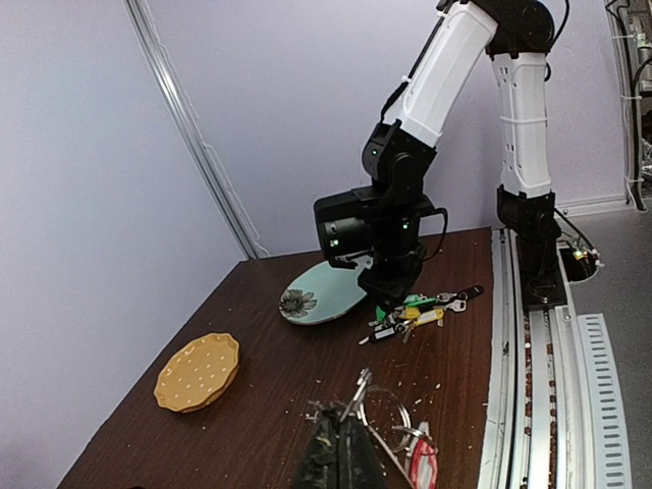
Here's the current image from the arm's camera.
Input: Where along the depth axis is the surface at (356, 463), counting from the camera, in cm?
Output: 6.6
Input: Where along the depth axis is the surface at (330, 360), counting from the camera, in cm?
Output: 52.0
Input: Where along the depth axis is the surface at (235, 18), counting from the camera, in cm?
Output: 63.7
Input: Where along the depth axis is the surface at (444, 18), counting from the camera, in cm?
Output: 31.5
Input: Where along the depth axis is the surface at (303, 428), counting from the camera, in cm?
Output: 42.2
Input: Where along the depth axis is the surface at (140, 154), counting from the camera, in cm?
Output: 73.3
